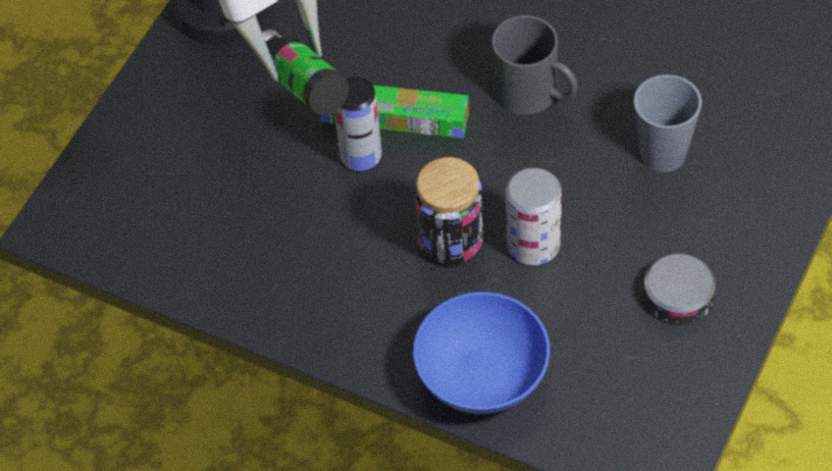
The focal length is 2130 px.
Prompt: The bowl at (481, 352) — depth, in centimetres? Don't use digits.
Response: Two hundred fifty-six centimetres.

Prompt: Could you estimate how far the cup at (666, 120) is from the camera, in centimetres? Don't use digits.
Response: Two hundred seventy centimetres.

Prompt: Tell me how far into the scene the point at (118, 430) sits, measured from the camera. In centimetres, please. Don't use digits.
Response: Three hundred thirty-four centimetres.

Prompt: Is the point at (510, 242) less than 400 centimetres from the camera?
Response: Yes.

